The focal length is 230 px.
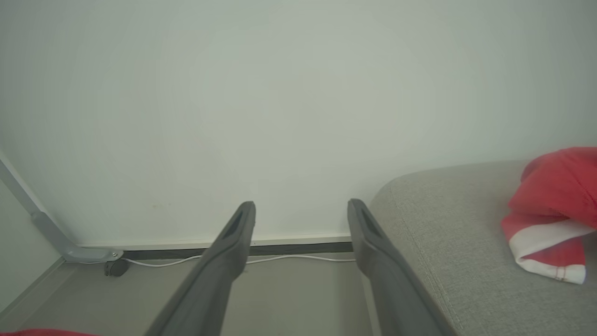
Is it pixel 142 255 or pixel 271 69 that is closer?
pixel 271 69

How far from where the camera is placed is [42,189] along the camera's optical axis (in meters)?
0.655

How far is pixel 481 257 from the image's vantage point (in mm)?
225

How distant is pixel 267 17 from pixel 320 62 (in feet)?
0.407

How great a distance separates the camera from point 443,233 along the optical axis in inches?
10.59

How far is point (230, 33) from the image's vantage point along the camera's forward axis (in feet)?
1.398

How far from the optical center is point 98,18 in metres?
0.419

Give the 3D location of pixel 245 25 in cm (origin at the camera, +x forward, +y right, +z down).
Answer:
(41.8, -9.7, -29.5)

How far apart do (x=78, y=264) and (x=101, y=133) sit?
57.0 cm

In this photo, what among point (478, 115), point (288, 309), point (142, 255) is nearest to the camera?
point (478, 115)

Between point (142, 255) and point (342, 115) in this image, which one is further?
point (142, 255)

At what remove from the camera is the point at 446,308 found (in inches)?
8.22

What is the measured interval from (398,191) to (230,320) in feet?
1.635

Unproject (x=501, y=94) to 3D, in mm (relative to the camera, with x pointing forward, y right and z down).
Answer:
(451, 415, -186)

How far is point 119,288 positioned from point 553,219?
96.8 centimetres

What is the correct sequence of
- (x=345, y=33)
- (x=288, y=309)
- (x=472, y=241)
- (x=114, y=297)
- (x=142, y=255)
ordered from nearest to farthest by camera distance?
(x=472, y=241)
(x=345, y=33)
(x=288, y=309)
(x=114, y=297)
(x=142, y=255)

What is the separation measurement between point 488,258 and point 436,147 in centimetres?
36.6

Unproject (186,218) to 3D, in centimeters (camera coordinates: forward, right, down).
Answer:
(68.8, -33.3, 9.7)

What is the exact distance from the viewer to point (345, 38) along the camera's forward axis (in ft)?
1.376

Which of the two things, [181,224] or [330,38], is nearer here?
[330,38]

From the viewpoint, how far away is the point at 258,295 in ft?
2.033

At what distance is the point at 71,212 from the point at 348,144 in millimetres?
866

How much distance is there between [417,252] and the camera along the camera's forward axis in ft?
0.893
